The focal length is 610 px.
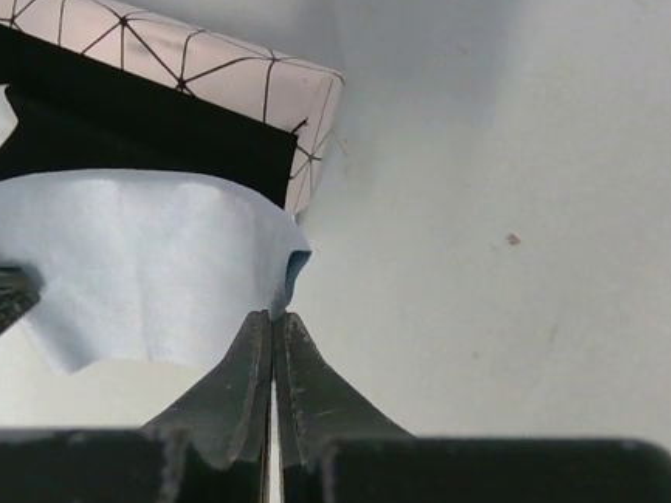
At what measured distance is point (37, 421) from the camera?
1.114 ft

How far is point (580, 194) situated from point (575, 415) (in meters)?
0.08

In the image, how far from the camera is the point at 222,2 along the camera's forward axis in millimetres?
232

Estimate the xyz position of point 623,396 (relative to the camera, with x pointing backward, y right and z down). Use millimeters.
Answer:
(-217, 99, 50)

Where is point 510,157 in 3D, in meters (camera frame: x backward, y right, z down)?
(-0.210, 0.059, -0.032)

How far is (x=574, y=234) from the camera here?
0.21 metres

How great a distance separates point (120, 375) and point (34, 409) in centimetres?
7.8

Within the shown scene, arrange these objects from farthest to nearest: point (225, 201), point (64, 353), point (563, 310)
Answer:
1. point (563, 310)
2. point (64, 353)
3. point (225, 201)

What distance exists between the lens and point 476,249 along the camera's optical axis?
0.22 metres

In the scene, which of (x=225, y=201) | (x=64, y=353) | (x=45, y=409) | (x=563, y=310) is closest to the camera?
(x=225, y=201)

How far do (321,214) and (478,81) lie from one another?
0.08 m

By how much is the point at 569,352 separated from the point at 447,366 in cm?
4.4

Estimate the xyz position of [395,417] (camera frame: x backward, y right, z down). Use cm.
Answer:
(-25.1, 2.4, 6.8)

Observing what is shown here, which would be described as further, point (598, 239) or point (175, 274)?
point (598, 239)

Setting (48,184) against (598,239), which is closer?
(48,184)

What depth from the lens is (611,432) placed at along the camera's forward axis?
0.726 feet

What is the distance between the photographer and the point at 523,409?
23.1cm

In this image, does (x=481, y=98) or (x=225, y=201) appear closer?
(x=225, y=201)

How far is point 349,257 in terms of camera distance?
241 mm

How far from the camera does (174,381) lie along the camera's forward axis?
29.2 cm

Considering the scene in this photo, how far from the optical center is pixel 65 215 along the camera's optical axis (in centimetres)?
17.1

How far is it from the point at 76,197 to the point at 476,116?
0.13 meters

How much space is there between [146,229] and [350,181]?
0.09m
